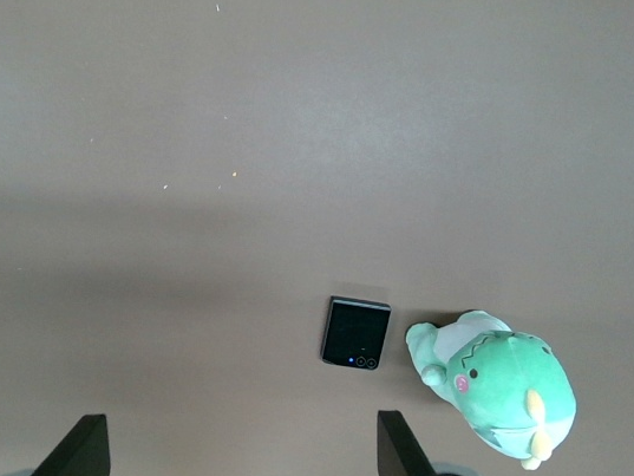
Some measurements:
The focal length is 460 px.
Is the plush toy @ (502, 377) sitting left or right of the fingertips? Right.
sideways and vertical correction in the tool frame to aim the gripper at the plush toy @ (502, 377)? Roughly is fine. Right by 21 centimetres, then down by 7 centimetres.
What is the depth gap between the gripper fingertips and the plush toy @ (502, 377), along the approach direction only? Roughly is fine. 22 centimetres.
